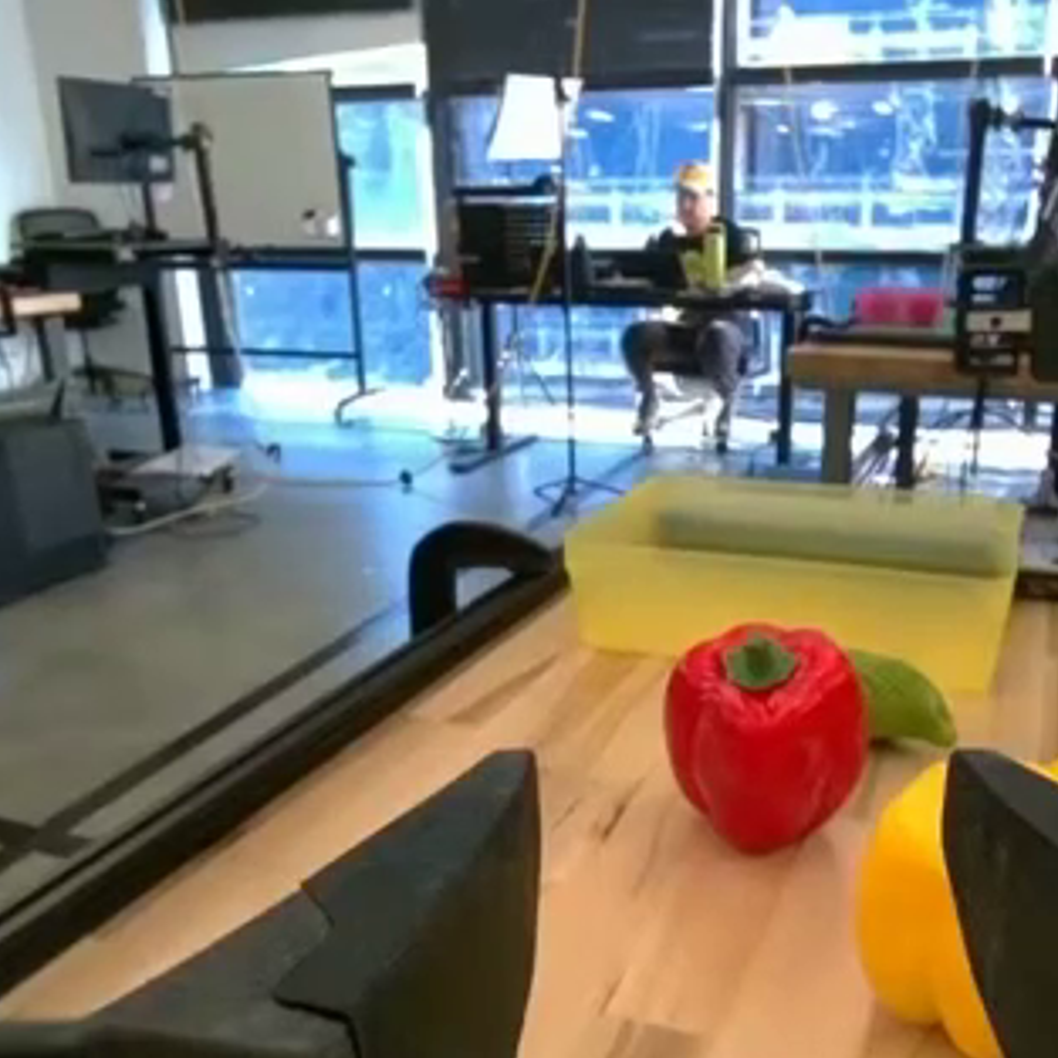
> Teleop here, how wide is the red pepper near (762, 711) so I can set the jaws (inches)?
3.2 in
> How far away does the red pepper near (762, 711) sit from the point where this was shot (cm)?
41.4 cm
